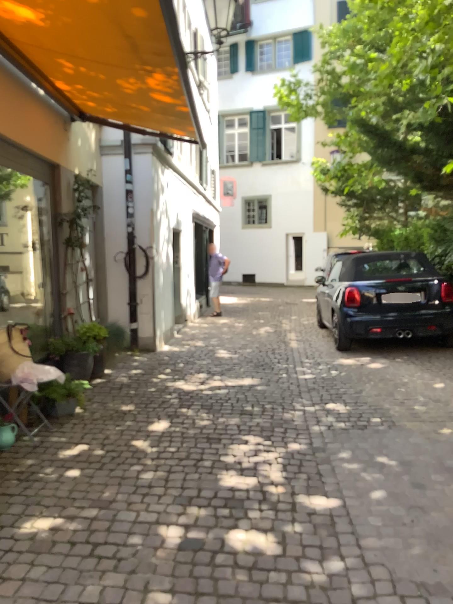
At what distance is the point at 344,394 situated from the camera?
4906mm

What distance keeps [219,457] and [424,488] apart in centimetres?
131

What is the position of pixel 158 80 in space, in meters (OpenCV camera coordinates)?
(-0.52, -1.66, 3.74)

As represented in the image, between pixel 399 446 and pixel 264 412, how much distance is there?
1214mm

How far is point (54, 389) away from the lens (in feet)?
13.9

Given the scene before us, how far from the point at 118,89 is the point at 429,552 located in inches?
159

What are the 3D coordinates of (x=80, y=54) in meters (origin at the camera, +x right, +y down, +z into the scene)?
(-1.06, -1.77, 3.57)

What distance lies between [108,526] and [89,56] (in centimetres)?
312

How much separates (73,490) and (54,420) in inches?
50.4

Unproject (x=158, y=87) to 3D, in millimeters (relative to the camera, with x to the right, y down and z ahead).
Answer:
(-547, -1680, 3914)

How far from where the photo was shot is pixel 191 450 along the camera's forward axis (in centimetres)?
351

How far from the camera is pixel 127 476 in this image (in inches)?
122

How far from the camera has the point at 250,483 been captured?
3.03 m

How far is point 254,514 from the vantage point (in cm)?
267

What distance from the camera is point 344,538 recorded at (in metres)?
2.44

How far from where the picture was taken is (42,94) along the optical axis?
4.81m

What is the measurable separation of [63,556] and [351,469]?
183 cm

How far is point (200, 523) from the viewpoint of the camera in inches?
101
